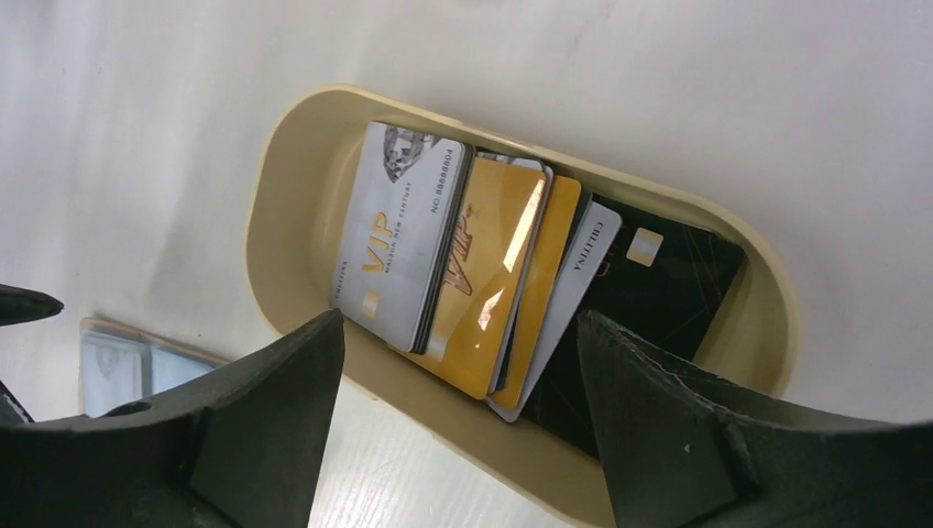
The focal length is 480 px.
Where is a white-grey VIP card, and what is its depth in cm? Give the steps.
Location: (409, 169)
Endpoints: (363, 327), (421, 132)
Size in pixels = sqrt((421 - 363)**2 + (327 - 132)**2) = 203 px
True size ~ 8.4 cm
Depth = focal length * true size / size in pixels = 480 * 8.4 / 203 = 19.9 cm
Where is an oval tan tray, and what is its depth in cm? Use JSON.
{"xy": [552, 473], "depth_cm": 15.3}
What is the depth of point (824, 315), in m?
0.145
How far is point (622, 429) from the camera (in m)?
0.106
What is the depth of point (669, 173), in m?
0.162
